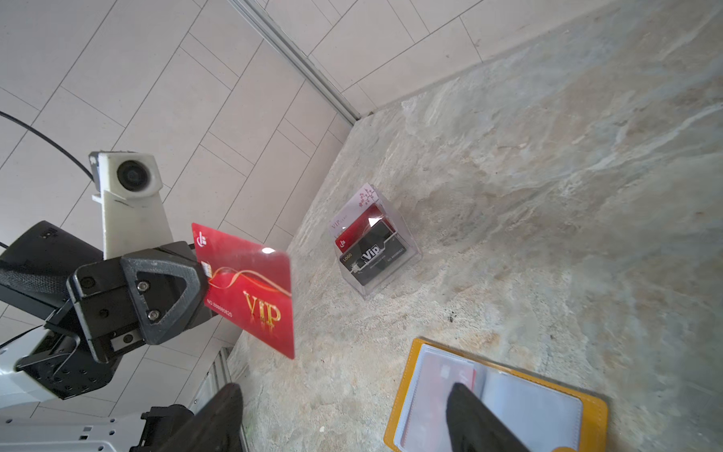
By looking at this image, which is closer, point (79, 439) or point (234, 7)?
point (79, 439)

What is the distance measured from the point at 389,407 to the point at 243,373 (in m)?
0.406

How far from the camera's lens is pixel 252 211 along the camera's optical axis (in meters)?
0.726

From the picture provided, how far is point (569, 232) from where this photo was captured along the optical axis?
0.259 meters

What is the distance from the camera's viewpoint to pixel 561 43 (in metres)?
0.389

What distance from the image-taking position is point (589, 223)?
252mm

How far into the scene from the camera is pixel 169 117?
614 mm

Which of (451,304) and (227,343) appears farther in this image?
(227,343)

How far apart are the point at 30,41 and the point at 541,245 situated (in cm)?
90.0

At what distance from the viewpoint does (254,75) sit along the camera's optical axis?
70.3cm

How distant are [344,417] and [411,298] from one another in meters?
0.159

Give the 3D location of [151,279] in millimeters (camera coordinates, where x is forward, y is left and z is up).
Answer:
(183, 154, -36)

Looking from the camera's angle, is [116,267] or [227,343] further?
[227,343]

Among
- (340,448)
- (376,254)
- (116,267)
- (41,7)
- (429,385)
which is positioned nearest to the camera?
(116,267)

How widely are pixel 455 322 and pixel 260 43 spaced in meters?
0.763

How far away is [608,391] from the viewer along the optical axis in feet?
0.622

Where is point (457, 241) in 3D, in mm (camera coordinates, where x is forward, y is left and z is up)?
(339, -114, -20)

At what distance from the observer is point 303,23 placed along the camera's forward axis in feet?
2.143

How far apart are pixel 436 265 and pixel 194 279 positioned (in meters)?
0.269

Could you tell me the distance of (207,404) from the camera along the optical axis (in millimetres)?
72

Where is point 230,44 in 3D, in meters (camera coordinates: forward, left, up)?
(0.669, 0.325, 0.414)

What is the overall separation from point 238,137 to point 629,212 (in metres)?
0.736

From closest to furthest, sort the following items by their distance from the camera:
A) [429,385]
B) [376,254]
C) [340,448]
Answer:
[429,385] → [340,448] → [376,254]
